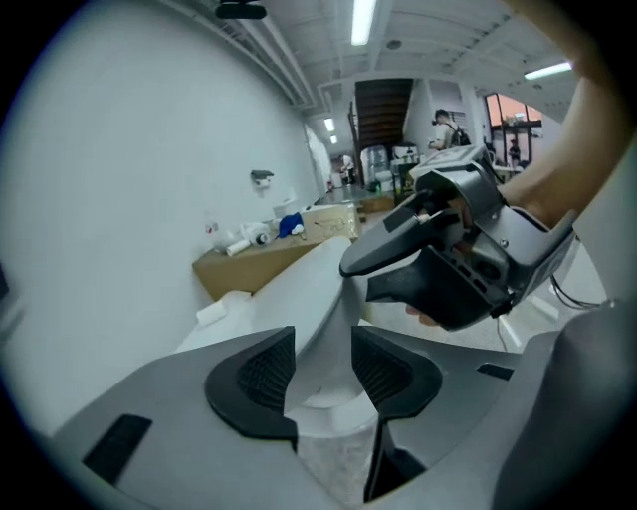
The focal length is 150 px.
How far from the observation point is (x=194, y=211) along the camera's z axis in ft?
2.217

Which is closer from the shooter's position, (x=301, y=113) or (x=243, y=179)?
(x=243, y=179)

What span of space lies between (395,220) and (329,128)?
5653 mm

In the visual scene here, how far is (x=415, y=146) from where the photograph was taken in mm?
2846

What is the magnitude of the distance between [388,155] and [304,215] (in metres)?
3.738

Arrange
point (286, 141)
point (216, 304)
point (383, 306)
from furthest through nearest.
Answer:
point (286, 141) → point (383, 306) → point (216, 304)

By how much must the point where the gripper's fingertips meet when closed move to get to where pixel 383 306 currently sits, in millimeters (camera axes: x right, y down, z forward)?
(414, 318, 874)

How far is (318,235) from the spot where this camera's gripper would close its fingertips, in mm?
452

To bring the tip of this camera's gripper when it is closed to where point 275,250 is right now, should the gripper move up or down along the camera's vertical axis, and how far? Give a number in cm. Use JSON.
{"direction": "up", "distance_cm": 6.3}

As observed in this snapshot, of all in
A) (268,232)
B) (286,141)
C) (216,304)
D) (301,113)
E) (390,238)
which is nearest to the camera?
(390,238)

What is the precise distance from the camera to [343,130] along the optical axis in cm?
408.5

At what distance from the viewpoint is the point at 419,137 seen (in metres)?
2.601

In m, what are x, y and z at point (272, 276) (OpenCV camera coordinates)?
(-0.195, 0.089, 0.556)

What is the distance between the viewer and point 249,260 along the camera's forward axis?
0.546m

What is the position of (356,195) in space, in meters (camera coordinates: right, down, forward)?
(0.819, -1.407, 3.513)

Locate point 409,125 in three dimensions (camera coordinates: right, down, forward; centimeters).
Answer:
(223.7, -333.1, 289.1)

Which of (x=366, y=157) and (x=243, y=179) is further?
(x=366, y=157)

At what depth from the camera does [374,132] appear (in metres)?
3.492

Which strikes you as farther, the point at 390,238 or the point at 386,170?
the point at 386,170

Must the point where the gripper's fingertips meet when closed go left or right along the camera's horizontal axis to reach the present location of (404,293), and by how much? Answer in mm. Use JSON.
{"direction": "right", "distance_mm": 66}

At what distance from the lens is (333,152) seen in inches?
178.74

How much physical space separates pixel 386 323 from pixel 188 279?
3.762ft

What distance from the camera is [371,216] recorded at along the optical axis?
9.188 feet

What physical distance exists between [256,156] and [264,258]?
4.312 feet

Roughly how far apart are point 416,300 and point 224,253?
2.510 feet

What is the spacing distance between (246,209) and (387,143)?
4492mm

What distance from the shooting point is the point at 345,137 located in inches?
165.73
